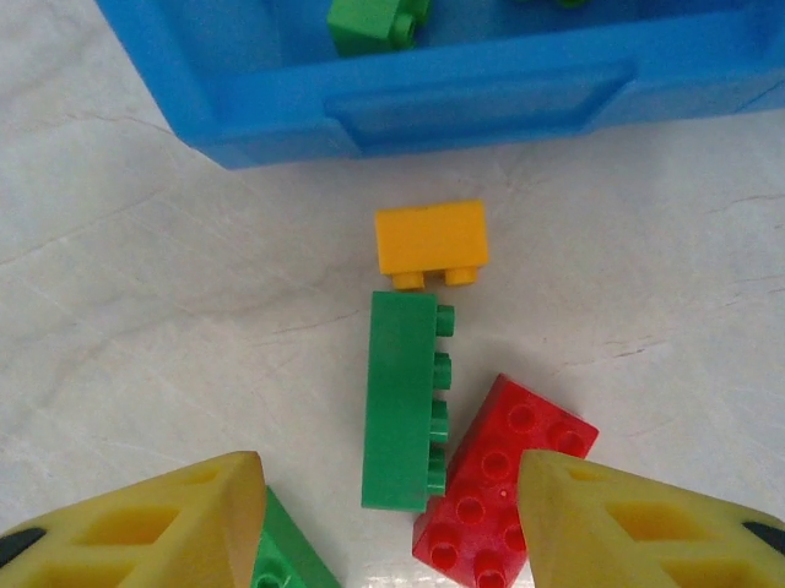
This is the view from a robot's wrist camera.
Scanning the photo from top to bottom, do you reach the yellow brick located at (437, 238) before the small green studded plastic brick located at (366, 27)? no
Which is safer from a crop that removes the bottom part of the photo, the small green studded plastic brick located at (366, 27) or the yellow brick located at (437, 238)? the small green studded plastic brick
